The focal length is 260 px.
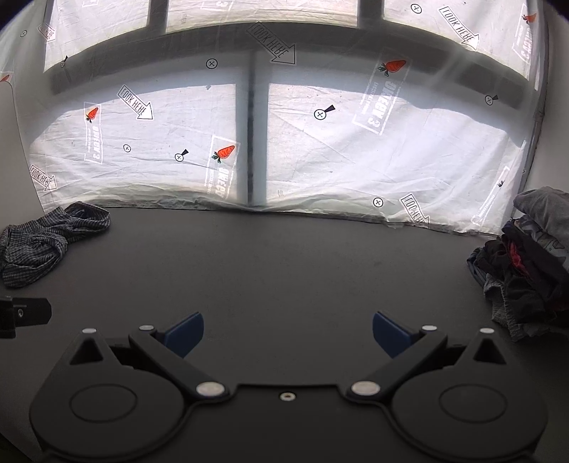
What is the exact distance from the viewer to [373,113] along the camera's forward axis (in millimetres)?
566

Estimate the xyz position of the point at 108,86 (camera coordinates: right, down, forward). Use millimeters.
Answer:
(-524, -465, 529)

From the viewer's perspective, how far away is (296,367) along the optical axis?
367 millimetres

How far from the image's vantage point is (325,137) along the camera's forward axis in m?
0.617

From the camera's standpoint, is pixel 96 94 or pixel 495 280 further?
pixel 96 94

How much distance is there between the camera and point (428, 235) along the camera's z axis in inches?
27.60

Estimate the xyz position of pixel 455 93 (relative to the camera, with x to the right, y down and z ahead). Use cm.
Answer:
(41.6, -39.2, 49.7)

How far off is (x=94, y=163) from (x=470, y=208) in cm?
121.1

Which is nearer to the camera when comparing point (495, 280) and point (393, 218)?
point (495, 280)

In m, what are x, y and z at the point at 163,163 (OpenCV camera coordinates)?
(-0.371, -0.246, 0.691)

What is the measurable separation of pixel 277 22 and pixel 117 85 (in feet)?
1.533

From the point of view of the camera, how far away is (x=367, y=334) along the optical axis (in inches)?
16.53

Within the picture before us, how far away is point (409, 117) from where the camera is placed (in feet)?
1.840

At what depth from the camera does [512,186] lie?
0.610 meters

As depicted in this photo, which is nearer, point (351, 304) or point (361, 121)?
point (351, 304)

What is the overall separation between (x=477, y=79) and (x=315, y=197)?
574 mm

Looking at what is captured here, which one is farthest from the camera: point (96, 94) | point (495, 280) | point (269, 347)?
point (96, 94)

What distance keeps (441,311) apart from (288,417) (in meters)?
0.516

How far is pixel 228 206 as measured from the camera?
29.06 inches

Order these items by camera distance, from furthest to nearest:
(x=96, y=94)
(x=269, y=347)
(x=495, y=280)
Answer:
(x=96, y=94)
(x=495, y=280)
(x=269, y=347)

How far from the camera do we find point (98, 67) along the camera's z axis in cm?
48.7

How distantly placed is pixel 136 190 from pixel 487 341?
90.7cm

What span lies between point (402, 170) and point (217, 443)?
28.78 inches
